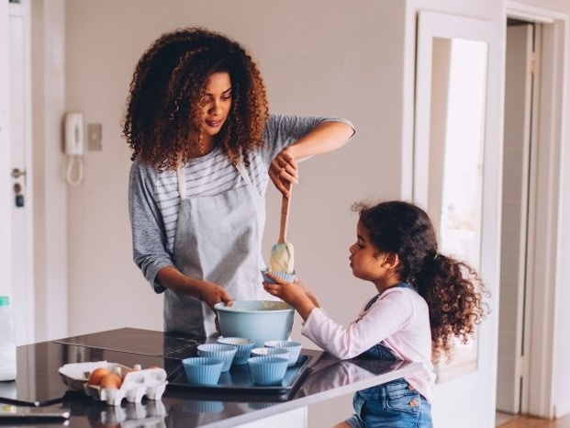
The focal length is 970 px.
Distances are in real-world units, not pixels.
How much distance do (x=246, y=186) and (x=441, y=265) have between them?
51 centimetres

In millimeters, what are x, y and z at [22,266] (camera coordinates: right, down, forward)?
(-1268, 255, 4695)

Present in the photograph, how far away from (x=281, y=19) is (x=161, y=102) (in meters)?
1.73

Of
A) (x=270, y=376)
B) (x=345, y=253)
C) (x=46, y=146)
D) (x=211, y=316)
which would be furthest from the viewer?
(x=46, y=146)

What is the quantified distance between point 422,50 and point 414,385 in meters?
1.89

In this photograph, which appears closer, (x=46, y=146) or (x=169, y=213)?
(x=169, y=213)

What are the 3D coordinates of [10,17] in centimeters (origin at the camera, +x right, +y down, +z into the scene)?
(-128, -92, 455)

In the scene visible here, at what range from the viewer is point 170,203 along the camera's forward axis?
233 cm

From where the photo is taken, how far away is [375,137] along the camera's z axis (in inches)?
145

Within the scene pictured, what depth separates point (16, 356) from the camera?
6.40ft

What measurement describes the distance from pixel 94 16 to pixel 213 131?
8.32ft

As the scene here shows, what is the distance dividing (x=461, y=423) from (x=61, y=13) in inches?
105

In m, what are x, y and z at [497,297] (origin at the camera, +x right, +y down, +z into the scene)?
(0.96, 0.38, 4.37)

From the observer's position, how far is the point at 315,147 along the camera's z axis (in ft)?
7.76

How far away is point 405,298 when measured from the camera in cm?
215

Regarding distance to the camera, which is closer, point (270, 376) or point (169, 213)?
point (270, 376)

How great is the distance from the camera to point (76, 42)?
4.70m

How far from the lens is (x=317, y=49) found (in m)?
3.83

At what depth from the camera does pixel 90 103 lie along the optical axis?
15.3ft

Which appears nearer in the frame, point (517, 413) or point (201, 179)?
point (201, 179)

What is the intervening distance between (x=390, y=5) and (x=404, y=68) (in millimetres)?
241

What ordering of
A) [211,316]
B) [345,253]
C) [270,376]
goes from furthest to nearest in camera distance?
[345,253], [211,316], [270,376]

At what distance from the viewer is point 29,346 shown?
2179 mm
